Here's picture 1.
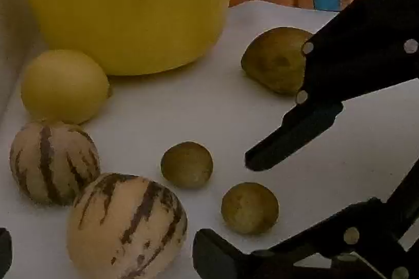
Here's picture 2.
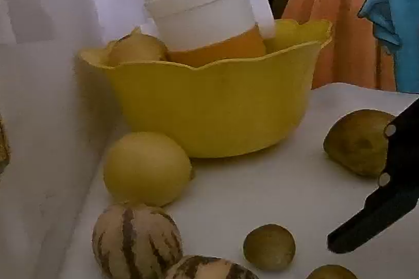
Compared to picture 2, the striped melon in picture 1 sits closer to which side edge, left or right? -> left
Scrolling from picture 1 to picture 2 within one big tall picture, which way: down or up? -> up
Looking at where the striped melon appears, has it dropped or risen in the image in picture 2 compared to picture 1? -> dropped
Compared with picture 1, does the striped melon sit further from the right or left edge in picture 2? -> left
